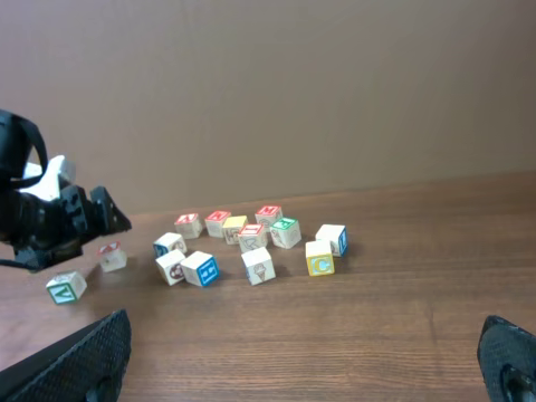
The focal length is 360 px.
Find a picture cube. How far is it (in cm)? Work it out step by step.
Position in the image: (257, 258)
Edges: (253, 250), (263, 281)
Size in the image = √((263 − 253)² + (281 − 250)²) = 33 px
Real size ≈ 4.0 cm
Depth = focal length × real size / size in the image = 360 × 4.0 / 33 = 43.6 cm
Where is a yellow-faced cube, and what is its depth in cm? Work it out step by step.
Position in the image: (319, 256)
Edges: (317, 240), (321, 274)
Size in the image = √((321 − 317)² + (274 − 240)²) = 34 px
Real size ≈ 4.1 cm
Depth = focal length × real size / size in the image = 360 × 4.1 / 34 = 43.4 cm
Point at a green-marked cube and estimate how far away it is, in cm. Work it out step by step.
Position in the image: (284, 228)
Edges: (285, 218), (285, 248)
Size in the image = 248 − 218 = 30 px
Real size ≈ 4.1 cm
Depth = focal length × real size / size in the image = 360 × 4.1 / 30 = 49.2 cm
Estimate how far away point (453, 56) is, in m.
0.522
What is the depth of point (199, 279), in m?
0.440
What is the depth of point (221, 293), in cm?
42.9
